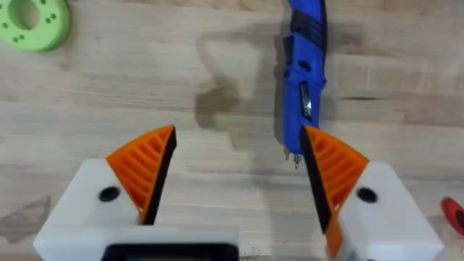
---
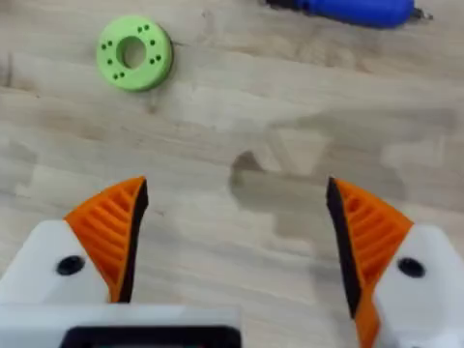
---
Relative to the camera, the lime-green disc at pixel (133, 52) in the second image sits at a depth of 0.430 m.
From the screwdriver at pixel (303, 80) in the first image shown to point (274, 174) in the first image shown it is 0.149 m.
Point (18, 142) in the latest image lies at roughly 0.472 m from the camera.
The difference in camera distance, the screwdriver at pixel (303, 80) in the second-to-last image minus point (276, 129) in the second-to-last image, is -0.054 m.
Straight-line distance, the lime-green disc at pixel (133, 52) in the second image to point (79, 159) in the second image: 0.155 m.
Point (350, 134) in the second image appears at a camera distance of 0.408 m.
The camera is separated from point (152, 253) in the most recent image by 0.460 m.
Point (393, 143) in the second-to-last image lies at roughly 0.395 m from the camera.
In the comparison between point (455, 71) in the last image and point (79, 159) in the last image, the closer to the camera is point (455, 71) in the last image.
